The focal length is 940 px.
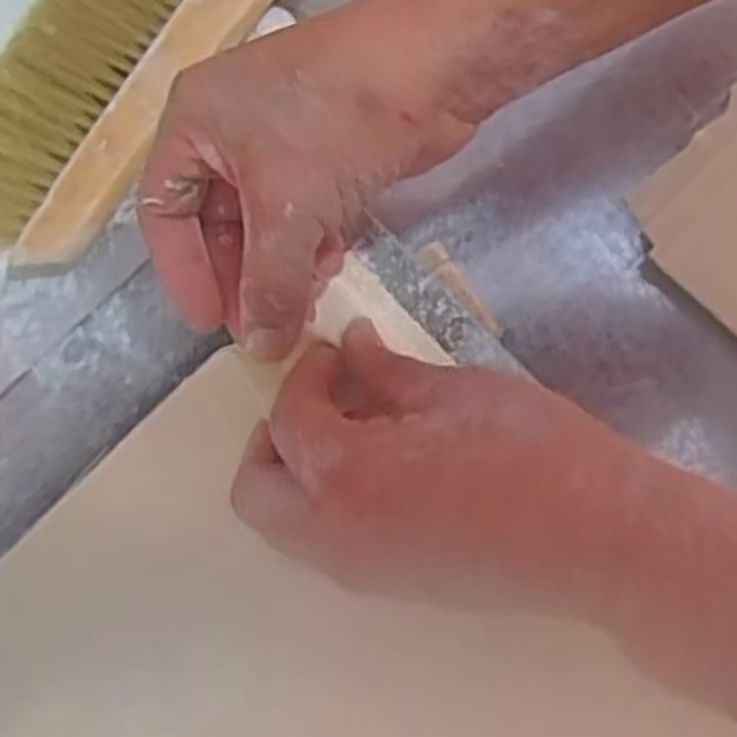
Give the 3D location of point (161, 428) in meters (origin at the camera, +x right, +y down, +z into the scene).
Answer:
(-0.083, 0.022, 0.394)

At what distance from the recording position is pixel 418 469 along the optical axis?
28.6 cm

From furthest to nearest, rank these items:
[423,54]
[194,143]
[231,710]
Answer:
[231,710] > [194,143] > [423,54]

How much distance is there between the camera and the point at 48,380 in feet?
1.373

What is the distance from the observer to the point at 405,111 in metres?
0.287

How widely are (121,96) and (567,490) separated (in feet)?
0.984

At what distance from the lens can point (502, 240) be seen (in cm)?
45.1

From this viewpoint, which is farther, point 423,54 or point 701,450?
point 701,450

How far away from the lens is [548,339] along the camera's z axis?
44.3cm

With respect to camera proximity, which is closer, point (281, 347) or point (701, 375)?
point (281, 347)

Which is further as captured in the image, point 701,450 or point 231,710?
point 701,450

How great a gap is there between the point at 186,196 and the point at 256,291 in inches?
1.86

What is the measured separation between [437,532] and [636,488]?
2.33 inches

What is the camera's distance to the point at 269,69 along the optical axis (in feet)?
0.979

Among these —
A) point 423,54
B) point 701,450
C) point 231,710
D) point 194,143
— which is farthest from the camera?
point 701,450

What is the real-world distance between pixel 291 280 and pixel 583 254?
0.179 m

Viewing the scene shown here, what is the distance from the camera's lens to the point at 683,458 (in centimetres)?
43.3

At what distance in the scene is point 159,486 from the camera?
0.395m

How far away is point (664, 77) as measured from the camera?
0.447 metres

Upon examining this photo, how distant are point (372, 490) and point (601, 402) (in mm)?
189

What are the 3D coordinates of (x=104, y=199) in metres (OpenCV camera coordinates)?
(-0.125, -0.081, 0.447)

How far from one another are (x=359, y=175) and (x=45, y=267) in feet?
0.713

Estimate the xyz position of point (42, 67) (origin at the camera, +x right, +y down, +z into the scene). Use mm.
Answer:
(-161, -150, 460)
